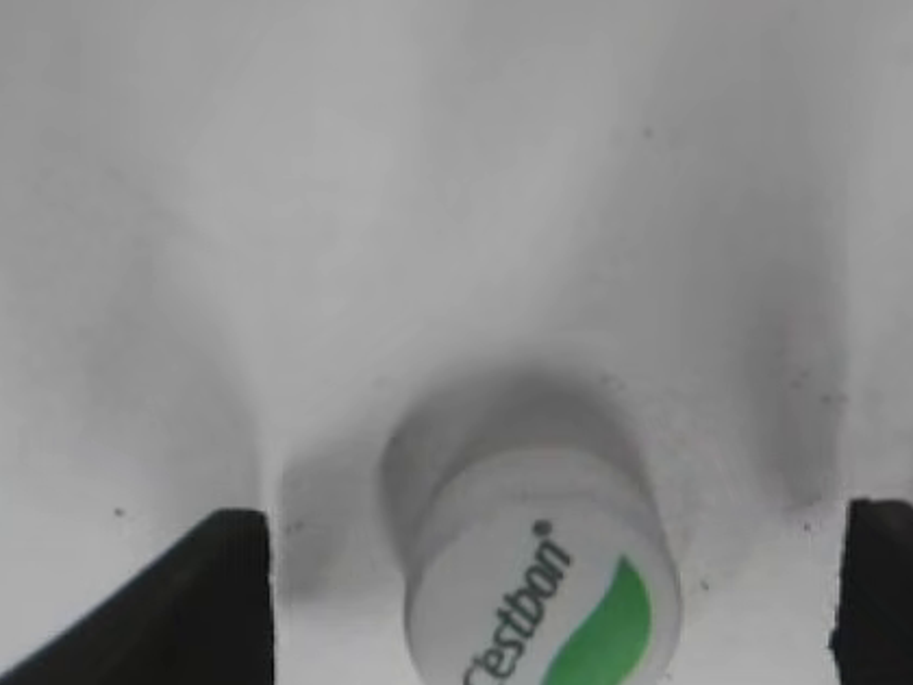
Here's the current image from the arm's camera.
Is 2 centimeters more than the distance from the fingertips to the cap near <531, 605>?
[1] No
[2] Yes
[2]
